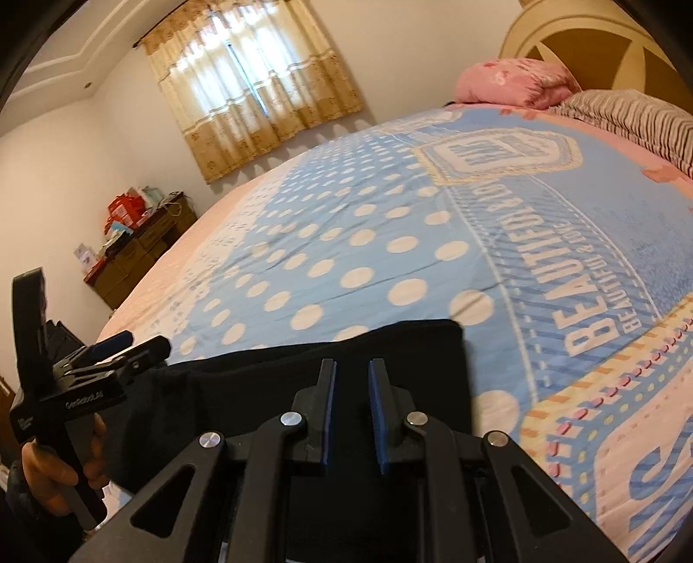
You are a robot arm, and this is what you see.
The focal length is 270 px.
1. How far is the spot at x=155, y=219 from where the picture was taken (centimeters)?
174.5cm.
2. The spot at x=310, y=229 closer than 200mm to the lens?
No.
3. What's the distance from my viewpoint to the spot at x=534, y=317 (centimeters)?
14.4cm.
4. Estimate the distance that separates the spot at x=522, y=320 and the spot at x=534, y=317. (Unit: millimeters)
10mm.
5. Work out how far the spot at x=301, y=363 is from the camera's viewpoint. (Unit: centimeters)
16.7cm.
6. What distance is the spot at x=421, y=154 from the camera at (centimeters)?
47.1cm.
